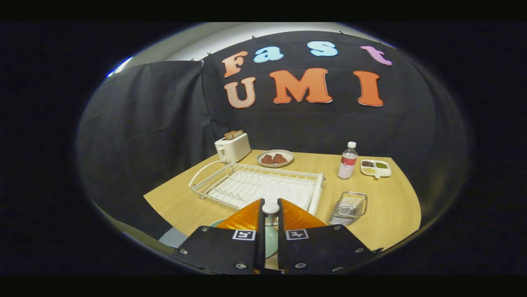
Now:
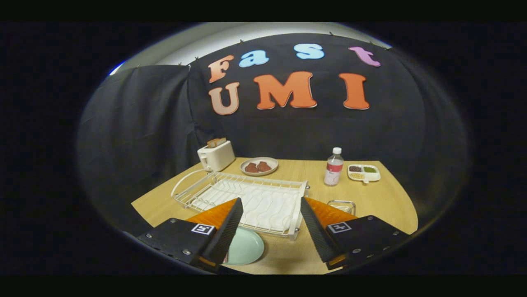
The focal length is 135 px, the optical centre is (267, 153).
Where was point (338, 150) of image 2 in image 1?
[353, 144]
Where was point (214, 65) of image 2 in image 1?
[228, 61]
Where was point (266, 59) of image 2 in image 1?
[281, 55]
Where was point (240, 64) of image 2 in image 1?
[255, 60]
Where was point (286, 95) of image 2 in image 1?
[302, 90]
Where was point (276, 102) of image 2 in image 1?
[293, 96]
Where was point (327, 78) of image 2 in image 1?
[342, 75]
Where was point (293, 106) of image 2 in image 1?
[309, 101]
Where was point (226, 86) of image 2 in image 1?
[242, 81]
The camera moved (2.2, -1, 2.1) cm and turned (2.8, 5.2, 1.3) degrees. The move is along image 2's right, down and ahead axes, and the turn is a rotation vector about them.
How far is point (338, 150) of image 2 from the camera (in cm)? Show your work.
Same point in image 1: (353, 144)
Lens distortion: too large to triangulate
Estimated depth ≈ 41.7 cm
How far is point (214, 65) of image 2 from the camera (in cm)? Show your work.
Same point in image 1: (228, 61)
Lens distortion: too large to triangulate
Estimated depth ≈ 81.1 cm
